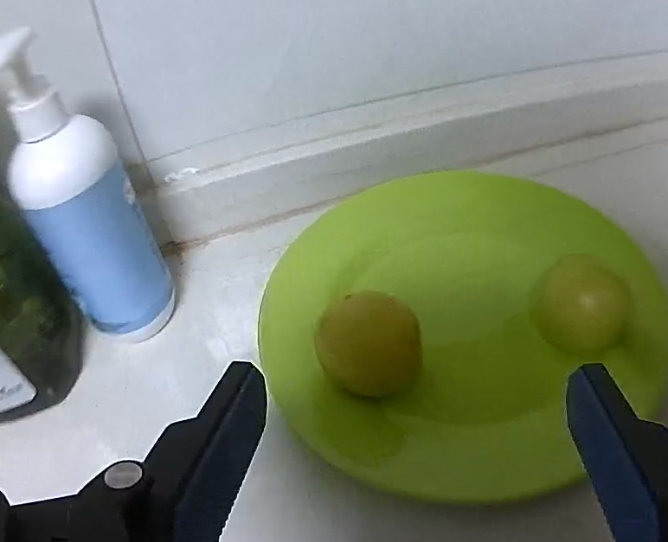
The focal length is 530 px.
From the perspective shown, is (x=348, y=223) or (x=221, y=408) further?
(x=348, y=223)

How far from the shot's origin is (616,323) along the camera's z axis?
9.07 inches

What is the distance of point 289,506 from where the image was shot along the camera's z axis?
229 millimetres

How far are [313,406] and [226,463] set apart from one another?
15.5cm

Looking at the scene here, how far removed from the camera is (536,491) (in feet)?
0.642

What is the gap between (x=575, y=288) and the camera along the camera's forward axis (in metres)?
0.232

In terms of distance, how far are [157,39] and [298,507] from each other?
0.856 ft

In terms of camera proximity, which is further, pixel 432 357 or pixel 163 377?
pixel 163 377

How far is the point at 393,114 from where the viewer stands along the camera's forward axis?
13.86 inches

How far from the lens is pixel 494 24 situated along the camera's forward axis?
1.059 feet

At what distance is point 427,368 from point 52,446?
0.712ft

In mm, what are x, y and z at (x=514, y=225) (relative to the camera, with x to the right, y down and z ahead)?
(112, -28, 317)

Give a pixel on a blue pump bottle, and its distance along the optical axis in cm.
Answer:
(89, 209), 23.8 cm

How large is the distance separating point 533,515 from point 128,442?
0.206m

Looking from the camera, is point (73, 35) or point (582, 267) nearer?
point (582, 267)

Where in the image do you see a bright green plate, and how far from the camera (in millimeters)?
[466,467], 213 millimeters

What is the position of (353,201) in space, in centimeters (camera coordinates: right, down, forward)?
(1.2, -4.4, 33.7)

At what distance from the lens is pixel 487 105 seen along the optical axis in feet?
1.170

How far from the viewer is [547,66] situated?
0.357 m
